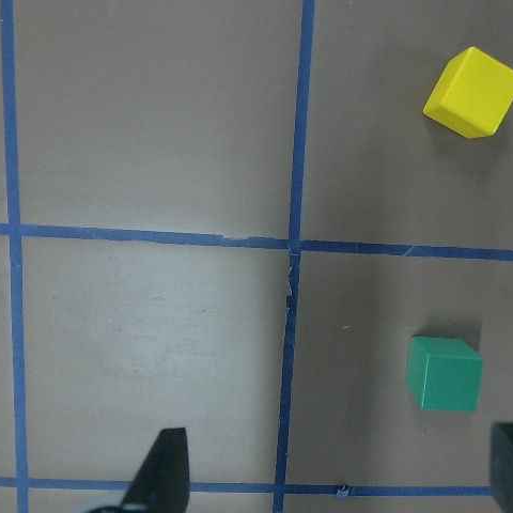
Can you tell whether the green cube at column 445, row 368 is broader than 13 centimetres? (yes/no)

No.

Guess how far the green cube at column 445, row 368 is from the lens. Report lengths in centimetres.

41.5

